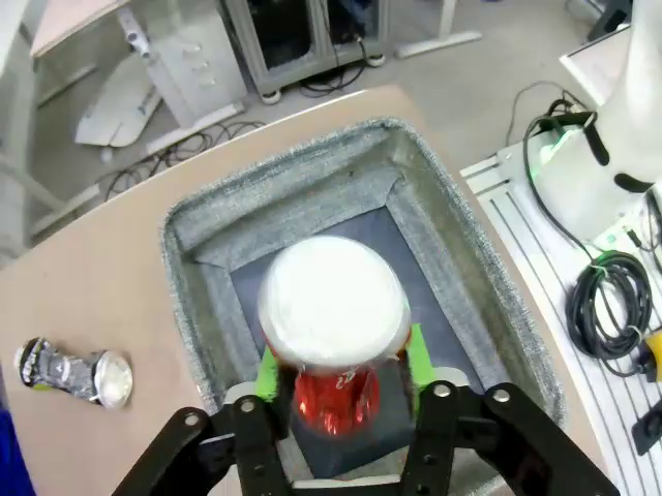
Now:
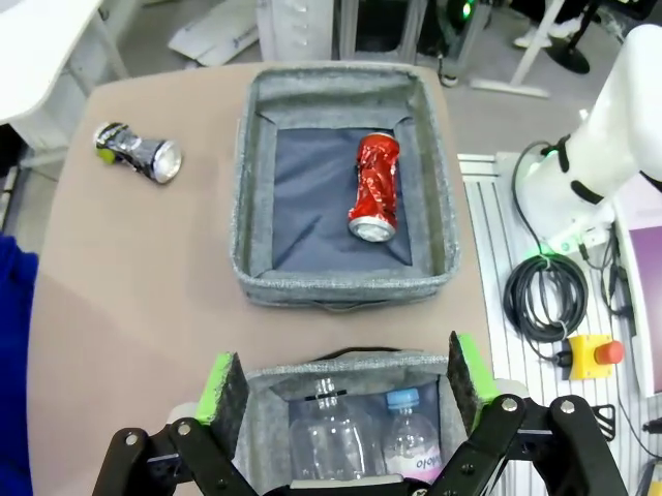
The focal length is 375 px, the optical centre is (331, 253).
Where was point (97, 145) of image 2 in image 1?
[24, 383]
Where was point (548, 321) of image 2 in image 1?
[619, 333]
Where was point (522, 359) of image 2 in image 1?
[606, 387]
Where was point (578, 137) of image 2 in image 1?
[615, 121]
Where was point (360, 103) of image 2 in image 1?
[327, 189]
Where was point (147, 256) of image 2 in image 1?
out of view
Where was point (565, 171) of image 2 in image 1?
[604, 164]
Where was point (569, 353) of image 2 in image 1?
[650, 356]
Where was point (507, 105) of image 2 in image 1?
[444, 62]
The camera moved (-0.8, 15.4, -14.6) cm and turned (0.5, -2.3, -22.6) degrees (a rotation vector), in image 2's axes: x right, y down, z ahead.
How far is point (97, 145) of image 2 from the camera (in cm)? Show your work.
In image 1: (24, 383)
Lens distortion: too large to triangulate
Depth: about 42.8 cm
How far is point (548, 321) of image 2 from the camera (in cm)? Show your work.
In image 1: (619, 333)
Lens distortion: too large to triangulate
Depth: about 53.8 cm
